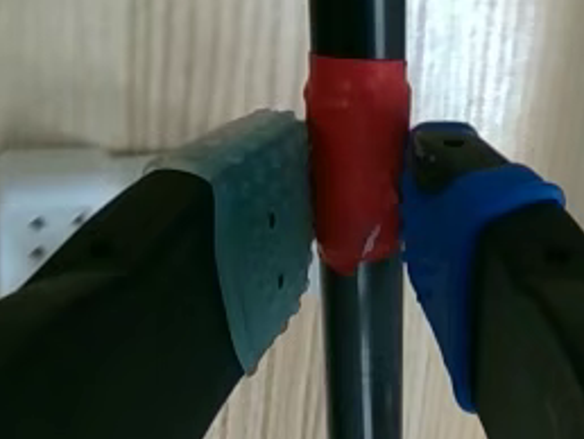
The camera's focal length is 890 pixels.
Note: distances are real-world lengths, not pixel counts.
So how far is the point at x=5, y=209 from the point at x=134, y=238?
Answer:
~12.6 centimetres
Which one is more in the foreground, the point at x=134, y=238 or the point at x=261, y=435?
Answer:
The point at x=134, y=238
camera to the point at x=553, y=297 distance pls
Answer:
~7.8 centimetres
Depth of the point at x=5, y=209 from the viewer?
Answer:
~20.6 centimetres
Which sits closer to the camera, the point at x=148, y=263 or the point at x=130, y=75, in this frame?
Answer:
The point at x=148, y=263
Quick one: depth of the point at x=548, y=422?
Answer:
~7.6 centimetres
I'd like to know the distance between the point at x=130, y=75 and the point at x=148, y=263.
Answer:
~14.9 centimetres
